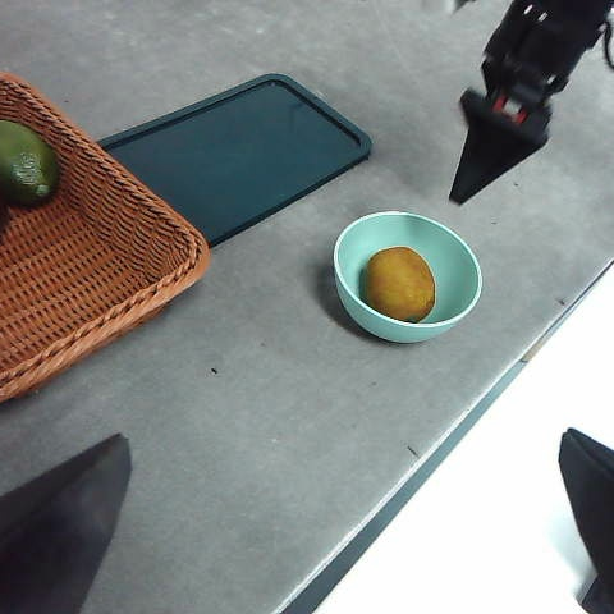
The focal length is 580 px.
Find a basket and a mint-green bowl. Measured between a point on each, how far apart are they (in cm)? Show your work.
Basket: at (86, 265), depth: about 46.0 cm
Mint-green bowl: at (372, 233), depth: about 49.7 cm
Gap across the image: about 23.0 cm
Depth gap = 49.7 - 46.0 = 3.7 cm
Distance = sqrt(gap across the image^2 + depth gap^2) = sqrt(23.0^2 + 3.7^2) = 23.3 cm
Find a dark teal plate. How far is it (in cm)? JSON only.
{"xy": [239, 154], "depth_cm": 58.1}
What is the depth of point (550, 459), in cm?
43.7
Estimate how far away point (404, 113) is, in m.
0.678
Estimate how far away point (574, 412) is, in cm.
46.6
